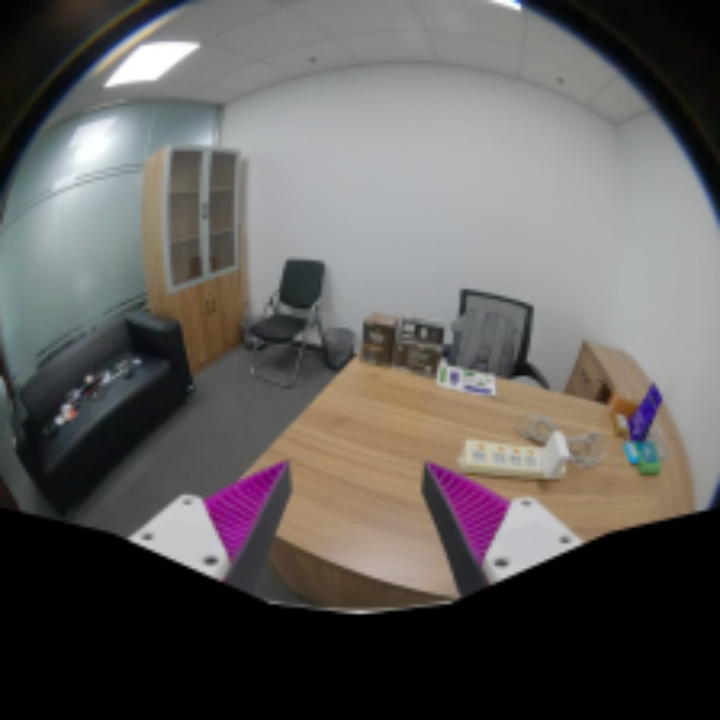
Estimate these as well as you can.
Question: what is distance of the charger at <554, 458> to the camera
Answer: 45.0 centimetres

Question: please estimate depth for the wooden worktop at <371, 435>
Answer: 63.8 centimetres

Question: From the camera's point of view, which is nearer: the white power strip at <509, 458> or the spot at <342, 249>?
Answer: the white power strip at <509, 458>

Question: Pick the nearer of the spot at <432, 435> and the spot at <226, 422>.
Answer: the spot at <432, 435>

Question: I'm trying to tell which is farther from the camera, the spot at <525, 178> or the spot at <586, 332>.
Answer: the spot at <586, 332>

